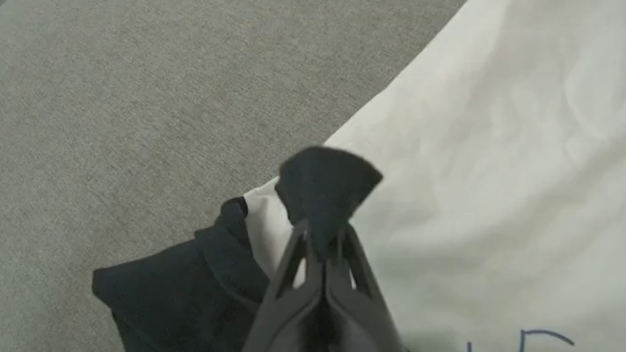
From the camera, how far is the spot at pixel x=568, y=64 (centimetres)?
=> 24 cm
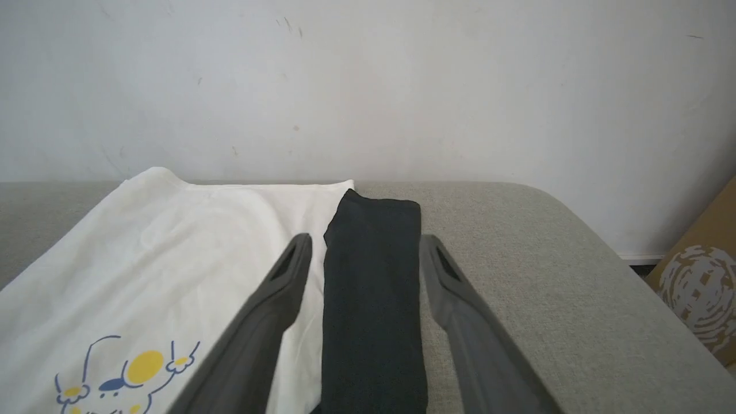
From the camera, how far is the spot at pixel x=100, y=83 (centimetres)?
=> 47 cm
